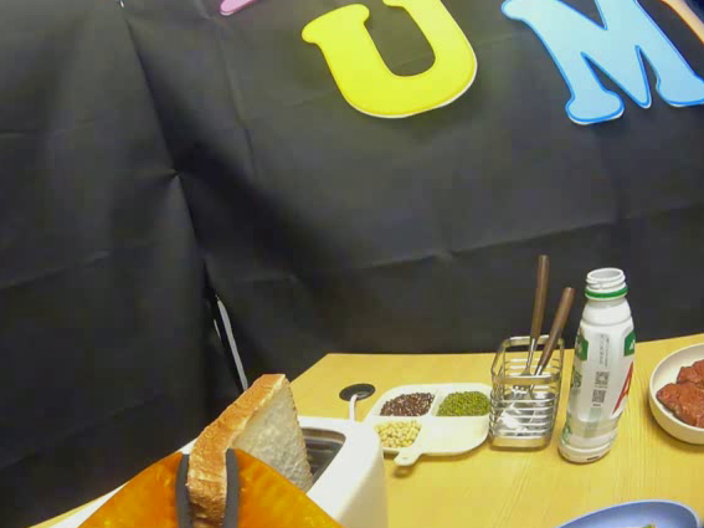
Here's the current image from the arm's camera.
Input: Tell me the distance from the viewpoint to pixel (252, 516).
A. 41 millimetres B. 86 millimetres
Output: B
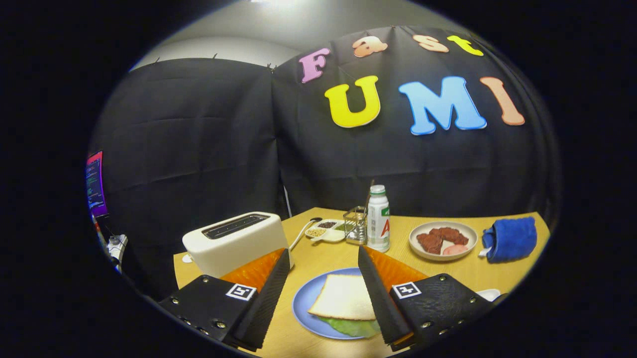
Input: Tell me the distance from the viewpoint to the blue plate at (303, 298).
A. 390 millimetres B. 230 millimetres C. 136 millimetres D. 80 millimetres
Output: B
